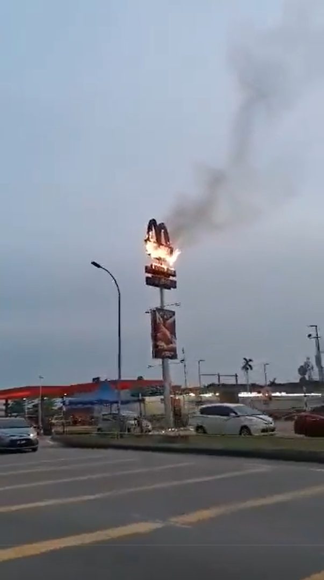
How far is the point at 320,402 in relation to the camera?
64438mm

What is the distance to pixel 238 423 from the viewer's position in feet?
107

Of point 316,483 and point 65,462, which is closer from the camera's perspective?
point 316,483

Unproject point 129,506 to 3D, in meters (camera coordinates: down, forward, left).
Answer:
(3.75, 12.48, 0.57)

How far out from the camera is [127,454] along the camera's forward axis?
1030 inches

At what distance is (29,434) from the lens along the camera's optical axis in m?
30.1

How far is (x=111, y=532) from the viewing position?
988cm

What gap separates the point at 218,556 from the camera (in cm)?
822

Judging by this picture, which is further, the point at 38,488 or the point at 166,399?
the point at 166,399

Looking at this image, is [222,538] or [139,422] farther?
[139,422]

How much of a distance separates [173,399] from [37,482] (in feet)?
110

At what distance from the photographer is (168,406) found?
39375mm

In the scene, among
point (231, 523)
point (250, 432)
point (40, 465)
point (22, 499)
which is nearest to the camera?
point (231, 523)

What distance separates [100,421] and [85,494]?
30.4m

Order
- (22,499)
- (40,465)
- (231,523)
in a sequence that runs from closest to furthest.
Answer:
(231,523) < (22,499) < (40,465)

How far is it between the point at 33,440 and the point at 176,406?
65.6 feet

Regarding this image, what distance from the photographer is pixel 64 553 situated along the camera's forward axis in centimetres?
852

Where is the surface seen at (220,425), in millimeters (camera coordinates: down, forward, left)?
(6293, 33406, -2692)

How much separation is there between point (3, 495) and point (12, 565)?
701cm

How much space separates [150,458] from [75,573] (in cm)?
1653

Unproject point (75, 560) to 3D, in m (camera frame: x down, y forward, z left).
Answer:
(3.05, 8.12, 0.98)

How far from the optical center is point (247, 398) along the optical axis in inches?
2479

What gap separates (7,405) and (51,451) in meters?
36.0
